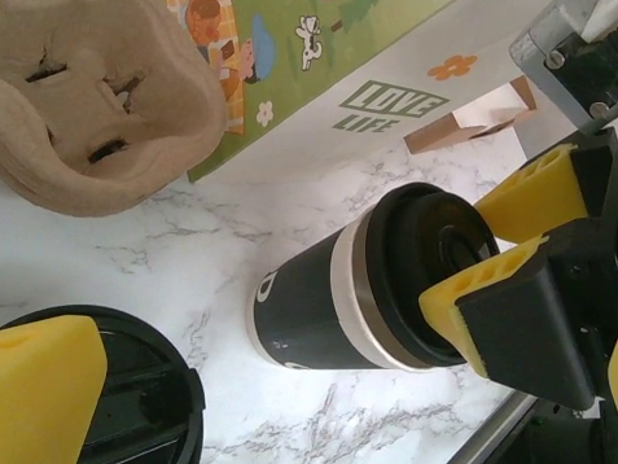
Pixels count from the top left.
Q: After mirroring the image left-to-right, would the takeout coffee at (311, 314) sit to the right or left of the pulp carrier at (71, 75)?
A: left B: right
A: A: left
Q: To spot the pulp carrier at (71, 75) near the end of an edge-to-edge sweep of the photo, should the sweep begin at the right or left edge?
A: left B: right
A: B: right
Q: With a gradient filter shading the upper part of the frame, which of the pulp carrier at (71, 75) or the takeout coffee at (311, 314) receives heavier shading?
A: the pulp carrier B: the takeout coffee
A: A: the pulp carrier
